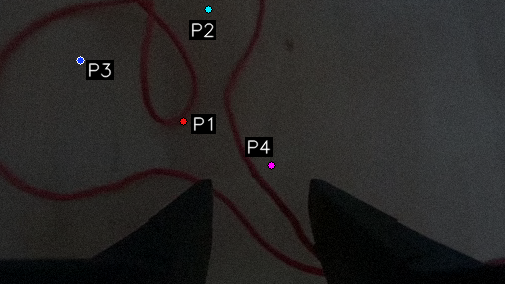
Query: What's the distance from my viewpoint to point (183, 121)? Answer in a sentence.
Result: I'd estimate 13.2 cm.
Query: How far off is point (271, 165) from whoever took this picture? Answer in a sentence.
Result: That's 14.1 cm.
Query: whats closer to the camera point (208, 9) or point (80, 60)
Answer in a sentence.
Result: The nearer one is point (80, 60).
